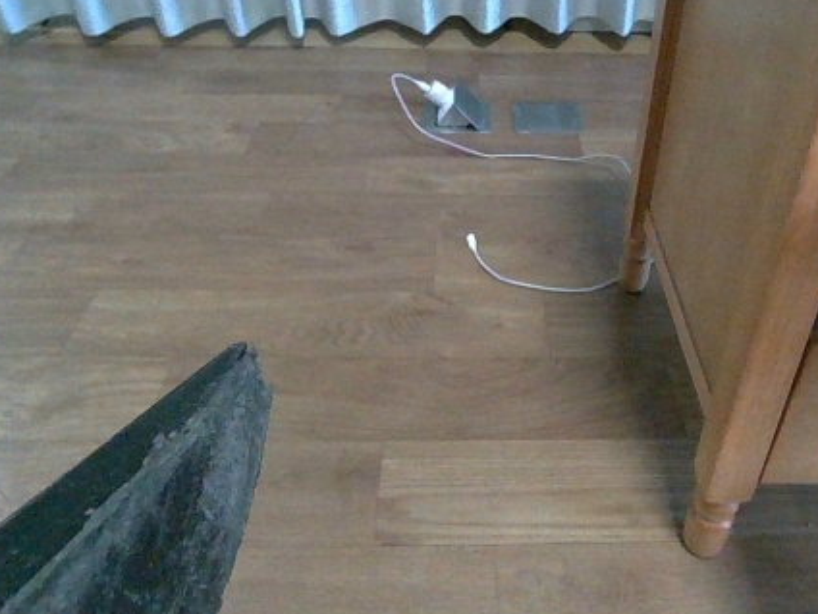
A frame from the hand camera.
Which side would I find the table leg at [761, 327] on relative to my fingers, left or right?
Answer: right
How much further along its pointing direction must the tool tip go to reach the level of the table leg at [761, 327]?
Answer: ~31 cm
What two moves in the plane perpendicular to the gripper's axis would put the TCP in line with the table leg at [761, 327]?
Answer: right by 16 cm, down by 24 cm
